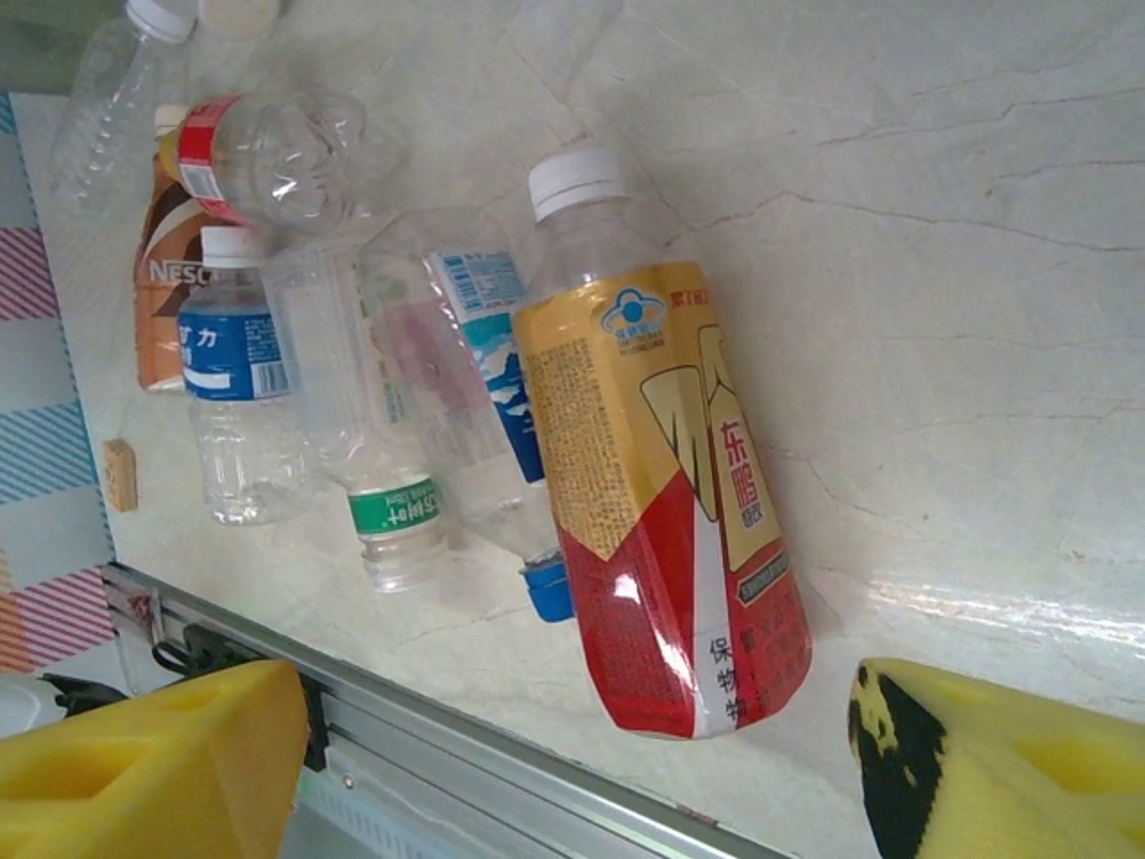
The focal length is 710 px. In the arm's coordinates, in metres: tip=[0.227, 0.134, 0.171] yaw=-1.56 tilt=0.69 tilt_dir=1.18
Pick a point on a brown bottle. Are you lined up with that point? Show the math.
Brown bottle: at (161, 296)
Where the gripper would land if lowered straight down: (885, 454)
Offset right in the picture ≈ -0.373 m
Offset up in the picture ≈ 0.052 m
Picture right, in the arm's axes = (cos(yaw), sin(yaw)) = (cos(-1.56), sin(-1.56)) = (0.011, -1.000)
Picture up, in the arm's axes = (-sin(yaw), cos(yaw)) = (1.000, 0.011)
Move = offset right × picture right + offset up × picture up = -0.373 × (0.011, -1.000) + 0.052 × (1.000, 0.011) = (0.048, 0.374) m
New position = tip + move = (0.227, 0.134) + (0.048, 0.374) = (0.275, 0.508) m
Length of the move = √(0.048² + 0.374²) = 0.377 m
Lined up (within 0.02 m)? 0.377 ≥ 0.02, so no
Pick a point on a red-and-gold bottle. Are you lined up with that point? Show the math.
Red-and-gold bottle: at (662, 519)
Where the gripper would land if lowered straight down: (885, 454)
Offset right in the picture ≈ -0.044 m
Offset up in the picture ≈ -0.013 m
Picture right, in the arm's axes = (cos(yaw), sin(yaw)) = (cos(-1.56), sin(-1.56)) = (0.011, -1.000)
Picture up, in the arm's axes = (-sin(yaw), cos(yaw)) = (1.000, 0.011)
Move = offset right × picture right + offset up × picture up = -0.044 × (0.011, -1.000) + (-0.013) × (1.000, 0.011) = (-0.013, 0.044) m
New position = tip + move = (0.227, 0.134) + (-0.013, 0.044) = (0.214, 0.178) m
Length of the move = √((-0.013)² + 0.044²) = 0.046 m
Lined up (within 0.02 m)? 0.046 ≥ 0.02, so no
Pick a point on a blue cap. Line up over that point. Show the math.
Blue cap: at (550, 591)
Where the gripper would land if lowered straight down: (885, 454)
Offset right in the picture ≈ -0.107 m
Offset up in the picture ≈ -0.060 m
Picture right, in the arm's axes = (cos(yaw), sin(yaw)) = (cos(-1.56), sin(-1.56)) = (0.011, -1.000)
Picture up, in the arm's axes = (-sin(yaw), cos(yaw)) = (1.000, 0.011)
Move = offset right × picture right + offset up × picture up = -0.107 × (0.011, -1.000) + (-0.060) × (1.000, 0.011) = (-0.061, 0.106) m
New position = tip + move = (0.227, 0.134) + (-0.061, 0.106) = (0.166, 0.240) m
Length of the move = √((-0.061)² + 0.106²) = 0.122 m
Lined up before the move (within 0.02 m)? 0.122 ≥ 0.02, so no
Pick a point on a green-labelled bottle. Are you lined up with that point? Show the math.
Green-labelled bottle: at (385, 510)
Where the gripper would land if lowered straight down: (885, 454)
Offset right in the picture ≈ -0.200 m
Offset up in the picture ≈ -0.045 m
Picture right, in the arm's axes = (cos(yaw), sin(yaw)) = (cos(-1.56), sin(-1.56)) = (0.011, -1.000)
Picture up, in the arm's axes = (-sin(yaw), cos(yaw)) = (1.000, 0.011)
Move = offset right × picture right + offset up × picture up = -0.200 × (0.011, -1.000) + (-0.045) × (1.000, 0.011) = (-0.047, 0.200) m
New position = tip + move = (0.227, 0.134) + (-0.047, 0.200) = (0.180, 0.334) m
Length of the move = √((-0.047)² + 0.200²) = 0.205 m
Lined up (within 0.02 m)? 0.205 ≥ 0.02, so no
